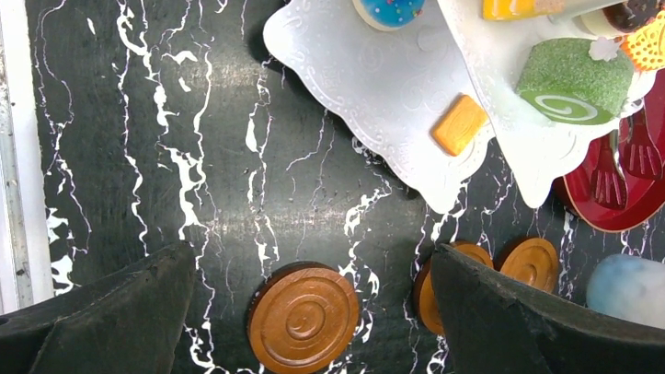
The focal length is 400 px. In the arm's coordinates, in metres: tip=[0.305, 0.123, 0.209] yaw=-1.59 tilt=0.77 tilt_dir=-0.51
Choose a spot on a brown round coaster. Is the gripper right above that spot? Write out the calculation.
Brown round coaster: at (303, 314)
Where the gripper would land: (213, 176)
Error right in the picture ≈ 0.076 m
Error up in the picture ≈ -0.135 m
Picture right, in the arm's axes = (cos(yaw), sin(yaw)) = (cos(-1.59), sin(-1.59)) = (-0.019, -1.000)
Picture up, in the arm's axes = (-sin(yaw), cos(yaw)) = (1.000, -0.019)
Move = error right · picture right + error up · picture up = 0.076 · (-0.019, -1.000) + (-0.135) · (1.000, -0.019) = (-0.136, -0.073) m
Goal = tip + move = (0.305, 0.123) + (-0.136, -0.073) = (0.169, 0.050) m
Length of the move = √((-0.136)² + (-0.073)²) = 0.154 m
Lined up (within 0.02 m)? 0.154 ≥ 0.02, so no
